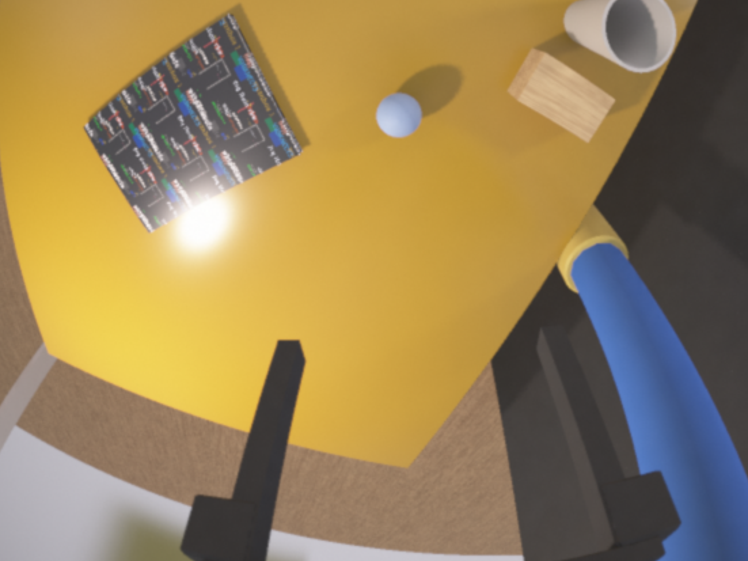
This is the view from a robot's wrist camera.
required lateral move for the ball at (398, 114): left
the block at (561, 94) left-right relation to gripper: right
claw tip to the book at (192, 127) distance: 15.0in
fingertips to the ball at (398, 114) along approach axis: 10.3in
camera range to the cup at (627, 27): 11.8in
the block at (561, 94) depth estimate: 13.3in
